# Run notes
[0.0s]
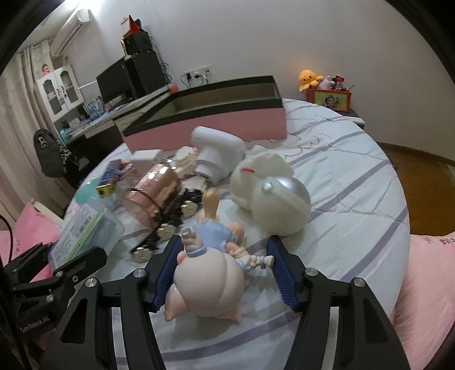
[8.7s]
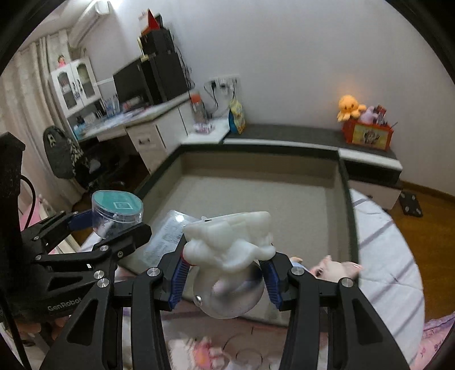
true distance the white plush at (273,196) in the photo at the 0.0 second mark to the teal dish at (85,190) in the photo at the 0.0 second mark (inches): 9.3
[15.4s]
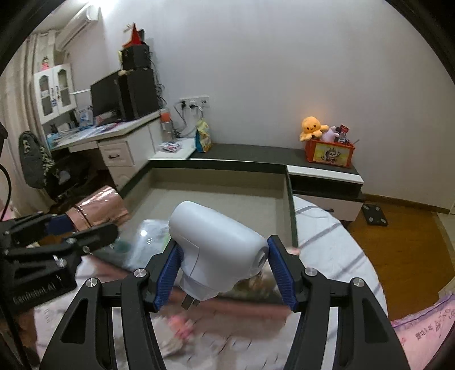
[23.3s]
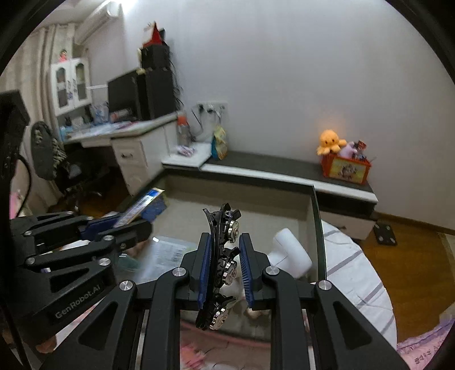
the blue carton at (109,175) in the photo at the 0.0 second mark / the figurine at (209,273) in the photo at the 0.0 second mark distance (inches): 7.3
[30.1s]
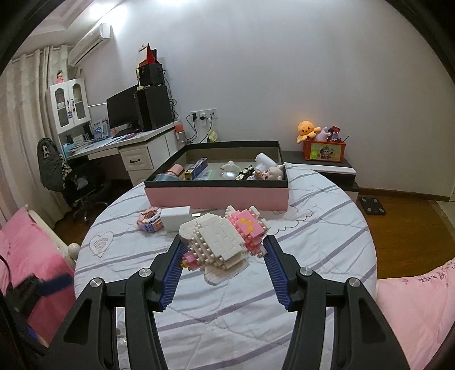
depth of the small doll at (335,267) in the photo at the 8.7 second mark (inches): 4.0
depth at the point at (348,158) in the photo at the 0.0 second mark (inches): 6.4
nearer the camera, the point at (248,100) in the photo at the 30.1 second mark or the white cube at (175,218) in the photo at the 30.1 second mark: white cube at (175,218) in the photo at the 30.1 second mark
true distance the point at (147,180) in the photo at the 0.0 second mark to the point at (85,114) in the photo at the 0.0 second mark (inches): 102.0
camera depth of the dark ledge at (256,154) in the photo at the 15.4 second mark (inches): 45.4
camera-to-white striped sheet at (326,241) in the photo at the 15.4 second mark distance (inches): 8.5
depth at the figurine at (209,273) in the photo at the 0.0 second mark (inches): 3.0
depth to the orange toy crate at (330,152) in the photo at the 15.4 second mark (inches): 37.4
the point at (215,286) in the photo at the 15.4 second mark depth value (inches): 3.5
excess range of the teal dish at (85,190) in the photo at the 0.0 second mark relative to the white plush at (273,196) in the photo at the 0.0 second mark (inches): 3.4
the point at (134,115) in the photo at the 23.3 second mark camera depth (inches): 51.1
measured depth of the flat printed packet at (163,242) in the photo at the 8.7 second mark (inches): 7.2
